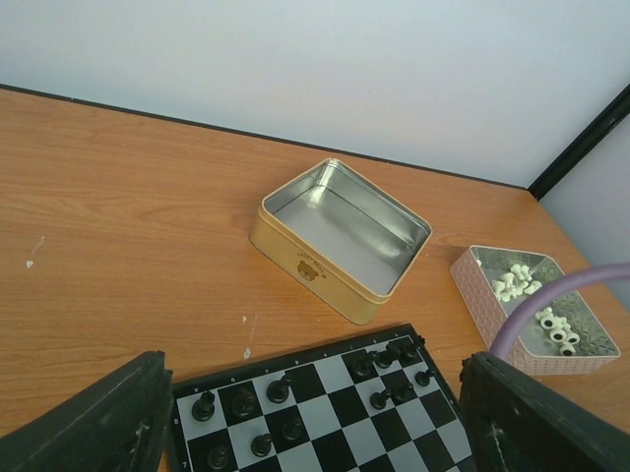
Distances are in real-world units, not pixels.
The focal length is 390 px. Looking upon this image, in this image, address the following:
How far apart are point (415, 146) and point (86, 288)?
628 millimetres

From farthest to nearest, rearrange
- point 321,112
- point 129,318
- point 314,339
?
point 321,112
point 314,339
point 129,318

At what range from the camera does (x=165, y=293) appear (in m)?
0.38

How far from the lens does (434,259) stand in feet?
1.89

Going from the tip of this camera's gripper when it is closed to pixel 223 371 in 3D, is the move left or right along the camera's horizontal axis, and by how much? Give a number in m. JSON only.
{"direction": "left", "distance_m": 0.078}

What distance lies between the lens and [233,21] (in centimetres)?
53.3

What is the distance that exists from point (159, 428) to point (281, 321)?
0.32 metres

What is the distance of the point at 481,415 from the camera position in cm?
8.3

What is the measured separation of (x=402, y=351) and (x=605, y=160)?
705 millimetres

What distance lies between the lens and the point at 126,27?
0.51m

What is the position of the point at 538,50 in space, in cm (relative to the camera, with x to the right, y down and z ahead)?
(39.1, -32.1, 65.6)

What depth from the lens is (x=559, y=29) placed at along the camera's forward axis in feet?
2.08

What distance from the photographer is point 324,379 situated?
361 millimetres

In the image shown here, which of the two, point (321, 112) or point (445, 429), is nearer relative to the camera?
point (445, 429)

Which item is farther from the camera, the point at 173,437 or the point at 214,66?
the point at 214,66

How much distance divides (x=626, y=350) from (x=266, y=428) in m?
0.59

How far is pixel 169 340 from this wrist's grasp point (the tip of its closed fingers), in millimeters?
296

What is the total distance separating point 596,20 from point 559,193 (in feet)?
1.23

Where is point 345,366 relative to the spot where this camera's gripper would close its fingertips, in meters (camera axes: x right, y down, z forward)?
(0.031, 0.093, 0.284)

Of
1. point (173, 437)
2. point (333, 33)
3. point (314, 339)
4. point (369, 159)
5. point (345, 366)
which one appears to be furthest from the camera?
point (369, 159)

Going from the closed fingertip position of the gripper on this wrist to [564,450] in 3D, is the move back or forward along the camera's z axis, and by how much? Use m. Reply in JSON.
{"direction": "back", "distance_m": 0.038}

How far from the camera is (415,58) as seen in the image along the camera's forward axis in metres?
0.62

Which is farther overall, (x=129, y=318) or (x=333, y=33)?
(x=333, y=33)

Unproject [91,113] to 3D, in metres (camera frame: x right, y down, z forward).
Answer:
(-0.308, -0.173, 0.532)

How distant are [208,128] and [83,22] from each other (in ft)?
0.69

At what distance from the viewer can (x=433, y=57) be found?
630 mm

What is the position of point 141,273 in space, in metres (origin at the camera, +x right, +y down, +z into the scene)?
(-0.173, 0.037, 0.389)
